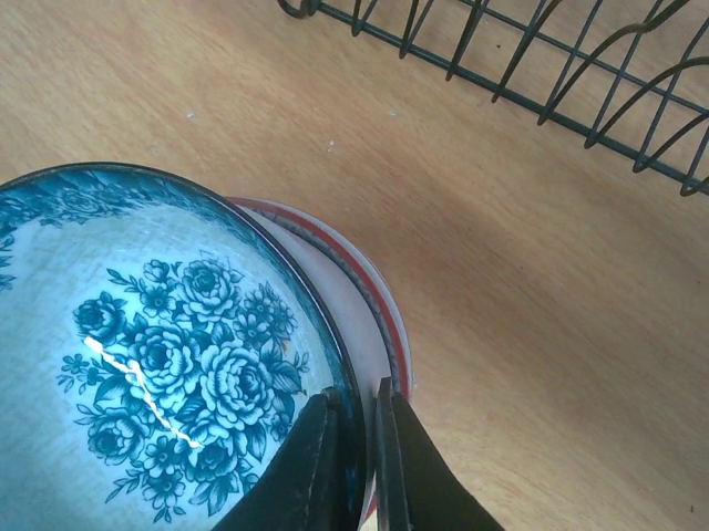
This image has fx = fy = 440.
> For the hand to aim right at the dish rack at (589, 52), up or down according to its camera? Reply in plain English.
That's a move up.
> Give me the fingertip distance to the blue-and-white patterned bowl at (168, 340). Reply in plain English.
Something like 6.9 cm.
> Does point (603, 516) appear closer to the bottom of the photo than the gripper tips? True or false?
True.
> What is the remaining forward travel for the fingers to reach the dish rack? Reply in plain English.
About 19.6 cm.
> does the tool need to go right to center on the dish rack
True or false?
true
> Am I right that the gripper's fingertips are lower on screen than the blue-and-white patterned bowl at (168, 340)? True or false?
True.
